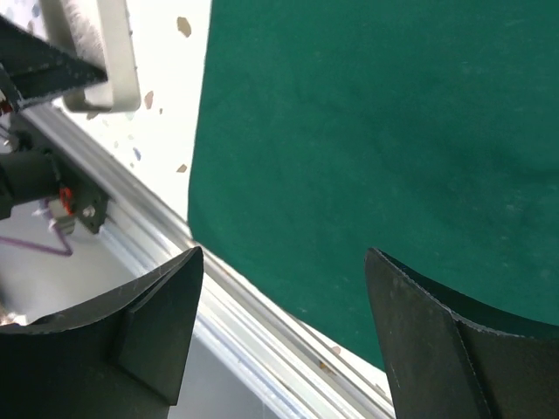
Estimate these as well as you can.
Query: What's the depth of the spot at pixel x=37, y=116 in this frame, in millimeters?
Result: Its depth is about 440 millimeters.
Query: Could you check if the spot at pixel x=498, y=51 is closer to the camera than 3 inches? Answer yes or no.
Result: no
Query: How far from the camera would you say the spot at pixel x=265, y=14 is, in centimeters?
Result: Roughly 23.7 centimeters from the viewpoint.
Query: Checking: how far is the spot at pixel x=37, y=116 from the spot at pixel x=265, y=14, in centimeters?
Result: Somewhere around 36.9 centimeters.
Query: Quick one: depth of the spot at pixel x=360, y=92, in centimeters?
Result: Somewhere near 22.1 centimeters.
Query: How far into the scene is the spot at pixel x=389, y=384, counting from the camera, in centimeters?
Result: Maybe 11.6 centimeters.
